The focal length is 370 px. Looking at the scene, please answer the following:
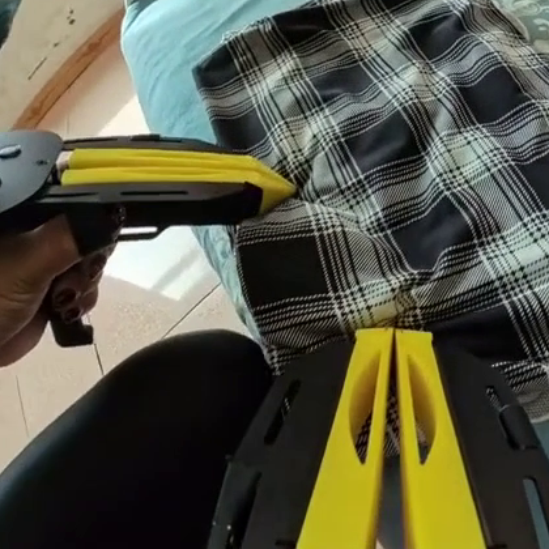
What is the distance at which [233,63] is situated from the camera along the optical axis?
1.240 ft

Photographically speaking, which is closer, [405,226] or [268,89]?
[405,226]

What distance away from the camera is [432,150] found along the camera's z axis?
0.831ft

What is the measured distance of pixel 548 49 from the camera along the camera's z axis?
26.2 cm

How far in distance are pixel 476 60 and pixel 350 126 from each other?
4.87 inches

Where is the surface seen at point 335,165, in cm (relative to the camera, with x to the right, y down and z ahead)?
(4.4, -8.7, 28.6)

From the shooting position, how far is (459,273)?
0.685ft

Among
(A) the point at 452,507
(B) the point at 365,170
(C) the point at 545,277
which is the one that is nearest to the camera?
(A) the point at 452,507

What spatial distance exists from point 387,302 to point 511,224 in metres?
0.10

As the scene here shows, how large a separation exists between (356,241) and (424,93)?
14.8 cm

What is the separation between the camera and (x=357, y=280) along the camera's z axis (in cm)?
22.9

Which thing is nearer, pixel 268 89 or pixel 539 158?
pixel 539 158

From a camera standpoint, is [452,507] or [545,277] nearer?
[452,507]

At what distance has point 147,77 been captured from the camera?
0.55 m

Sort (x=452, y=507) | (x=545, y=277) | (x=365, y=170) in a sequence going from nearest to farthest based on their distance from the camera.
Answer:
(x=452, y=507), (x=545, y=277), (x=365, y=170)

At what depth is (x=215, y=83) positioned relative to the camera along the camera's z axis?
1.250ft

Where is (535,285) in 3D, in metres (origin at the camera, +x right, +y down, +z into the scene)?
(0.153, 0.001, 0.180)

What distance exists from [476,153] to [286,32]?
0.809 ft

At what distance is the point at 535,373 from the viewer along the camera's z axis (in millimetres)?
171

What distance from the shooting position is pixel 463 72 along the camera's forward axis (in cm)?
26.3

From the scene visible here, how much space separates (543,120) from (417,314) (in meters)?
0.18

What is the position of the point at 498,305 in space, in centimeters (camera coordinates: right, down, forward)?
(13.1, 1.5, 18.8)

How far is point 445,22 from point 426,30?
0.062 ft
